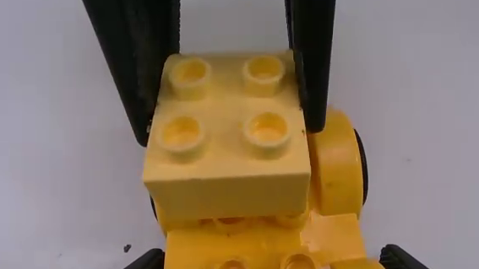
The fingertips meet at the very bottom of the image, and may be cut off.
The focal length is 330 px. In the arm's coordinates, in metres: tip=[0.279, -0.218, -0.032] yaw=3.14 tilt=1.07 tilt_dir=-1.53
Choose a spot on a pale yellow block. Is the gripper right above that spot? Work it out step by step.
Pale yellow block: pixel (227, 168)
Spot straight below the gripper: (274, 265)
Gap right in the picture: about -0.005 m
Gap up in the picture: about 0.005 m
Picture right, in the arm's axes = (cos(yaw), sin(yaw)) = (cos(3.14), sin(3.14)) = (-1.000, 0.002)
Picture up, in the arm's axes = (-sin(yaw), cos(yaw)) = (-0.002, -1.000)
Move = gap right * picture right + gap up * picture up = -0.005 * (-1.000, 0.002) + 0.005 * (-0.002, -1.000) = (0.005, -0.005) m
Target = tip + move = (0.279, -0.218) + (0.005, -0.005) = (0.284, -0.223) m
Length of the move = sqrt(0.005^2 + (-0.005)^2) = 0.007 m
Lined up (within 0.02 m)? 0.007 < 0.02, so yes
